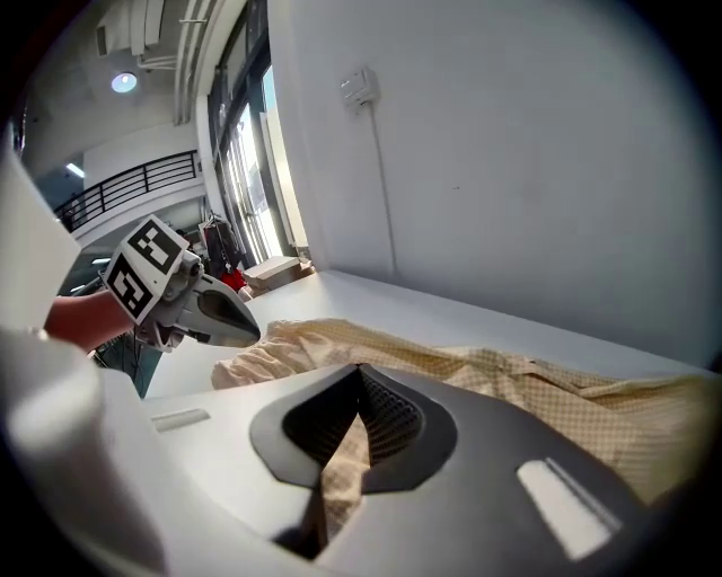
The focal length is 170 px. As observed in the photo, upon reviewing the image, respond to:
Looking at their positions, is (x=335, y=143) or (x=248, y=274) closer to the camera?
(x=335, y=143)

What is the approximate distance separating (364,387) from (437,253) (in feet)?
1.10

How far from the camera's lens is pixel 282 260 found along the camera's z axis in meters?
0.69

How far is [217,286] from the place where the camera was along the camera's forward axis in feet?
0.65

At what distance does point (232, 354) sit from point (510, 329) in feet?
1.56

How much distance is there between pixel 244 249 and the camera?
9.172 ft

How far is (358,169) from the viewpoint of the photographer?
0.40m

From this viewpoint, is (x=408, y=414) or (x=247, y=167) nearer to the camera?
(x=408, y=414)

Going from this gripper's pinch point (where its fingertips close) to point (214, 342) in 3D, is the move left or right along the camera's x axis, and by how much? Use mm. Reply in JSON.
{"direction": "left", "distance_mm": 160}

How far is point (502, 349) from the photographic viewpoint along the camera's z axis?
6.99 inches

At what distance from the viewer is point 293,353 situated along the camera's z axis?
20.6 cm

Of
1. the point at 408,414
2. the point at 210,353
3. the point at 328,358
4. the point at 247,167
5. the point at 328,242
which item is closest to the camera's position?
the point at 408,414

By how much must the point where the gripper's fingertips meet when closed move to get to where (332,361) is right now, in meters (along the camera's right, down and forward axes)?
(-0.027, 0.042, 0.091)

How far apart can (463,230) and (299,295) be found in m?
0.43

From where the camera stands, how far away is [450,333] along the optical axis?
232 millimetres

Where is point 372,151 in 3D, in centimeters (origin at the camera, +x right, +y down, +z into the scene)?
(3.1, -31.6, 34.7)

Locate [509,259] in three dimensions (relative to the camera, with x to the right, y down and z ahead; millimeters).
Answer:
(275, -45, 254)

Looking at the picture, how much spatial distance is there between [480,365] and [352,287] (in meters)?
0.34

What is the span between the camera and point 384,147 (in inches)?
12.80

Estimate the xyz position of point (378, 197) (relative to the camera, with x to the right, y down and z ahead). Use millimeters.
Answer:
(46, -214, 396)

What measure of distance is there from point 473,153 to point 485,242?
0.16 meters

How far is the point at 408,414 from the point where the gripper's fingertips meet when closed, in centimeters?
5.1

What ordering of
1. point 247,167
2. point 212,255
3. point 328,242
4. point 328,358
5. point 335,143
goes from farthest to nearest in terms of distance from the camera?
1. point 212,255
2. point 247,167
3. point 328,242
4. point 335,143
5. point 328,358

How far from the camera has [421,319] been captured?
0.908ft

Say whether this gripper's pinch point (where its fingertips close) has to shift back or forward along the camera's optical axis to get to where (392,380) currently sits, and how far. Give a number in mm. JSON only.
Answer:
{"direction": "back", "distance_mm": 24}

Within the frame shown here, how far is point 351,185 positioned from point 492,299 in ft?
1.46

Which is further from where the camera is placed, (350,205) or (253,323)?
(350,205)
